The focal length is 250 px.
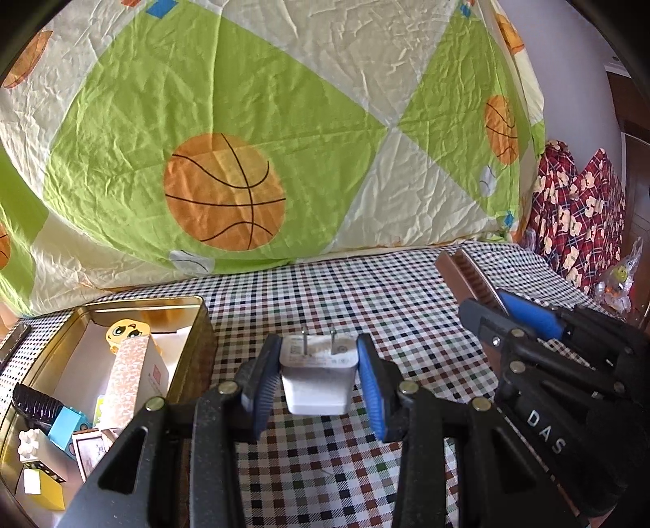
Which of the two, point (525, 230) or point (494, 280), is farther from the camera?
point (525, 230)

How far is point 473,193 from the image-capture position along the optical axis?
0.39 m

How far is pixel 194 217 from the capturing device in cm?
27.8

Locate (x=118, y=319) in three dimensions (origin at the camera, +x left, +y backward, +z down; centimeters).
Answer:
(23.8, -22.3, 5.0)

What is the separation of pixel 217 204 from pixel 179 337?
0.539 ft

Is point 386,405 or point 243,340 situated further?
point 243,340

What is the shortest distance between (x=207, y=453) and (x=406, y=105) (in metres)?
0.42

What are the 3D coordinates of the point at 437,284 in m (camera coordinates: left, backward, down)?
(-0.168, -0.319, 0.010)

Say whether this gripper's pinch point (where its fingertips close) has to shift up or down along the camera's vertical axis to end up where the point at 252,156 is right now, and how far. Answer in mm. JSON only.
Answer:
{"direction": "up", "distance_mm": 182}

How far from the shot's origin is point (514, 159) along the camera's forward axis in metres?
0.37

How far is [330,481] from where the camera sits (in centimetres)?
11.7

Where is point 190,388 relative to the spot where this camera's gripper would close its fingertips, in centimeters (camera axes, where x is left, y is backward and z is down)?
(9.2, -1.9, 4.6)

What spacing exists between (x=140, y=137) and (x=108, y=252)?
0.18 meters

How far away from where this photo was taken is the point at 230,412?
6.8 cm

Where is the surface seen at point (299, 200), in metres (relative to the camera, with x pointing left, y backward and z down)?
(0.024, -0.314, -0.100)

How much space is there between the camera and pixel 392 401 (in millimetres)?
72

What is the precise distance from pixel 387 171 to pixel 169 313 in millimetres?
339

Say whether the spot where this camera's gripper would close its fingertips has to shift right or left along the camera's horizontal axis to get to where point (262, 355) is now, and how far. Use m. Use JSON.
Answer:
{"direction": "left", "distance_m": 0.023}

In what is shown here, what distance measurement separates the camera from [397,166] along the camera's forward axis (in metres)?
0.33

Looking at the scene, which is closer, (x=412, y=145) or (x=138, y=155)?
(x=138, y=155)

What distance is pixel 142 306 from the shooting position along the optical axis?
0.22 metres

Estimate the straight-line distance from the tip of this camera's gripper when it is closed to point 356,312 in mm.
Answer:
153

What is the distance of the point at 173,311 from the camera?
227mm

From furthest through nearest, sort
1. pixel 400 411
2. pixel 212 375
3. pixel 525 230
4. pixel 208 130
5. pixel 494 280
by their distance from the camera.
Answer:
pixel 525 230, pixel 494 280, pixel 208 130, pixel 212 375, pixel 400 411

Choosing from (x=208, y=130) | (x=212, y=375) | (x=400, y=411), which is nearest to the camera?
(x=400, y=411)

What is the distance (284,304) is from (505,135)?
0.55m

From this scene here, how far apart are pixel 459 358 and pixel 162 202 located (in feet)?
1.23
